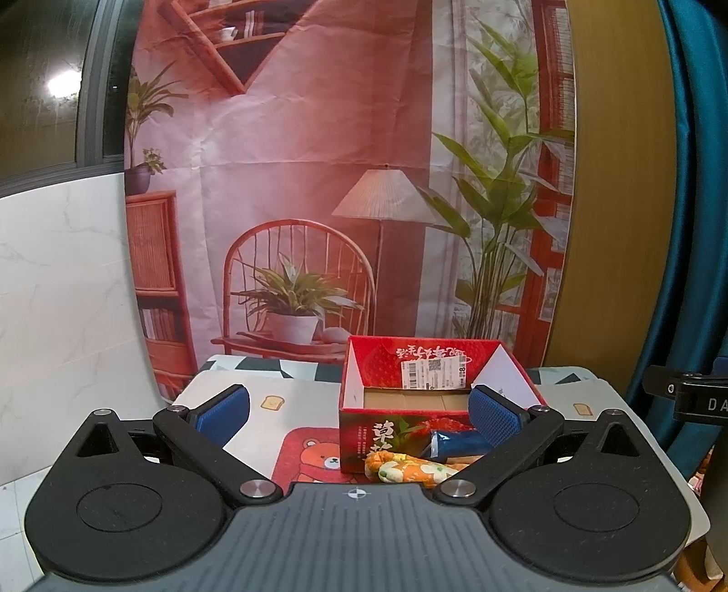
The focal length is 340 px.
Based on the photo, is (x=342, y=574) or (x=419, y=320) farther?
(x=419, y=320)

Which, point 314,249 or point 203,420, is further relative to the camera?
point 314,249

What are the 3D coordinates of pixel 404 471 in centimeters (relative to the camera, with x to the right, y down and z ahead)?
(5.2, 17.7, 33.0)

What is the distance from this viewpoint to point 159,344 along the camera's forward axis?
0.917 m

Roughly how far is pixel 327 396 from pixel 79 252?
0.895m

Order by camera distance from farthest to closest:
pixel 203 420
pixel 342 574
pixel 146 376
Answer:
pixel 146 376 > pixel 203 420 > pixel 342 574

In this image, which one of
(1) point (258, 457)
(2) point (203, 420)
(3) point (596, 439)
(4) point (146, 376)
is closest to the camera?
(3) point (596, 439)

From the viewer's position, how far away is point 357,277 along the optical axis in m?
0.813

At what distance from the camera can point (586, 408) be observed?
0.566 m

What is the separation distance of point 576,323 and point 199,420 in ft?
3.013

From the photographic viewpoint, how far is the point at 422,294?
816 mm

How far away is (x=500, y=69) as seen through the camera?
59.3cm

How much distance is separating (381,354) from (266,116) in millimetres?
589

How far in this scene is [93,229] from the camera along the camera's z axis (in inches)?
31.97

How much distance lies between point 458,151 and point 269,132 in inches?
17.11

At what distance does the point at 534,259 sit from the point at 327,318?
54.5cm

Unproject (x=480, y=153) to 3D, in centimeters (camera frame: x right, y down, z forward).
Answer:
(28.1, -34.4, 67.9)

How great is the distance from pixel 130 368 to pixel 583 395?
1.373 meters

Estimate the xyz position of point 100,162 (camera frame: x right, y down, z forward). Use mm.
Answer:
(-898, -501, 854)

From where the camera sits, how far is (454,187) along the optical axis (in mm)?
715

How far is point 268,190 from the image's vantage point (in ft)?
2.445

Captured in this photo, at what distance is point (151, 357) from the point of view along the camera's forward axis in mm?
938

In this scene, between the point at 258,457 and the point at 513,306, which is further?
the point at 513,306
